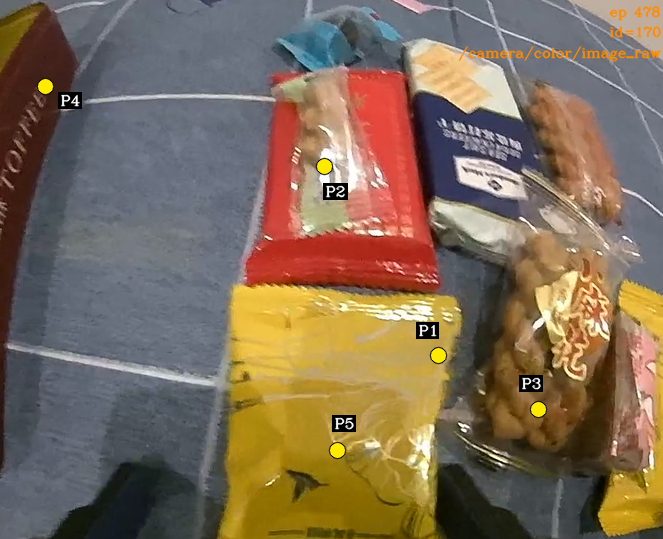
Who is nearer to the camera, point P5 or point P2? point P5
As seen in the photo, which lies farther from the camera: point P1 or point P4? point P4
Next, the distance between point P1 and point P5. 4.1 centimeters
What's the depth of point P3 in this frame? 10.4 centimeters
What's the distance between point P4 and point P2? 14.8 centimeters
